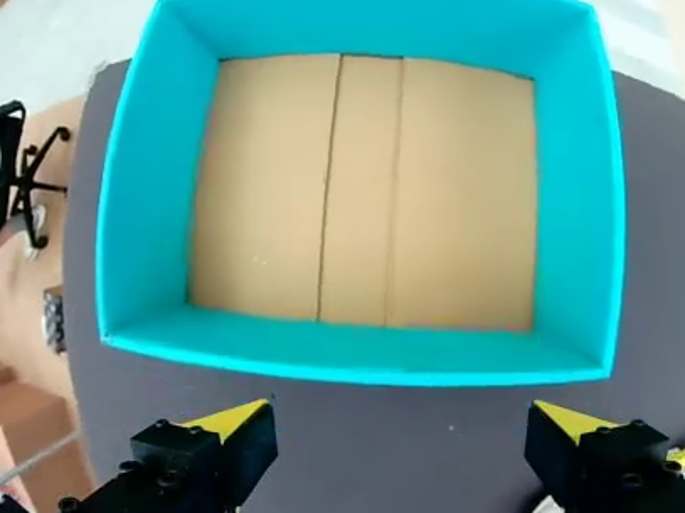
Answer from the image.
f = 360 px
Q1. Is the surface at x=276, y=389 more remote from the camera than the surface at x=159, y=78? (Y/N)
A1. Y

Q2. Please report the distance between the lens and the surface at x=413, y=190.
A2. 331mm

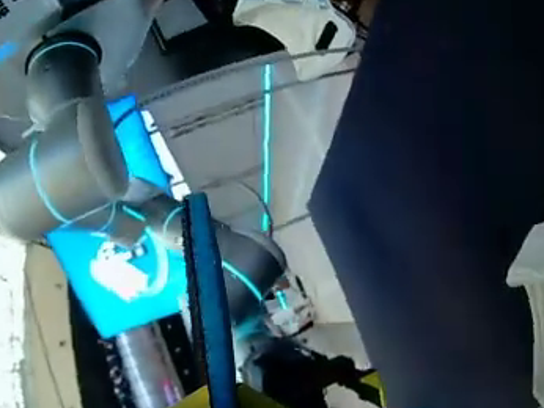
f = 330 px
Q3. Is the surface at x=151, y=258 more remote from the camera than the surface at x=227, y=36? (Y/N)
A3. N

Q4. Please report the distance between the lens and the surface at x=54, y=394.
A4. 4220mm

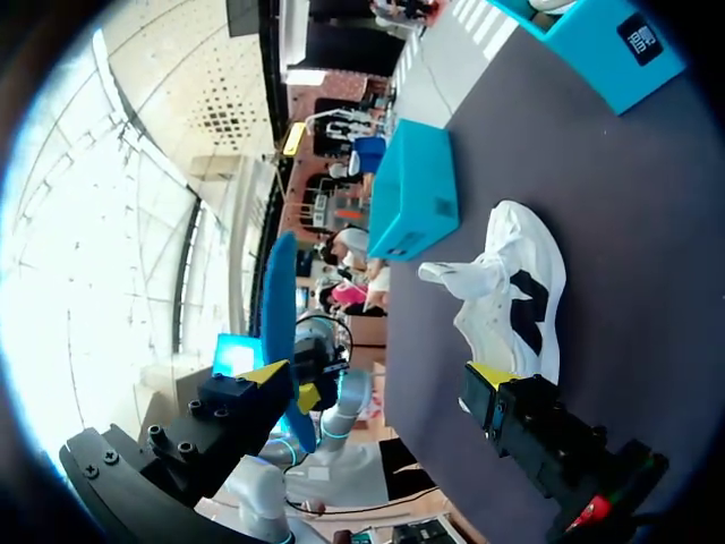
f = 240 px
Q5. Is the surface at x=199, y=170 more remote from the camera than the surface at x=436, y=419? (Y/N)
A5. Y

Q6. Please report the distance between the lens and the surface at x=399, y=371.
A6. 819mm

